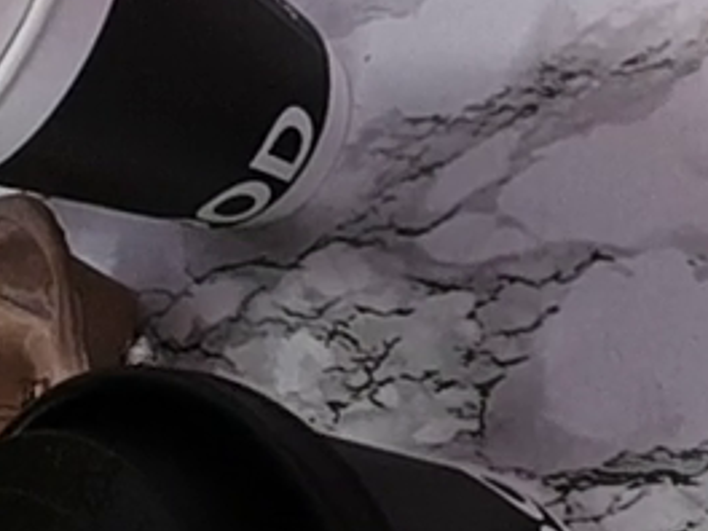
Query: camera to pixel (266, 304) distance pls
[millimetres]
Result: 252 millimeters
Query: Depth to pixel (119, 202), please. [millimetres]
Result: 215 millimeters
Query: What depth does the camera see pixel (596, 84) at (millimetres)?
Result: 212 millimeters
Query: please estimate depth for pixel (84, 529)
[millimetres]
Result: 101 millimeters
Query: I want to know how far pixel (631, 205) is from the camera. [millimetres]
Result: 201 millimeters
Query: Pixel (105, 272) vs pixel (548, 425): is the first one farther from the camera? (yes/no)
Result: Yes
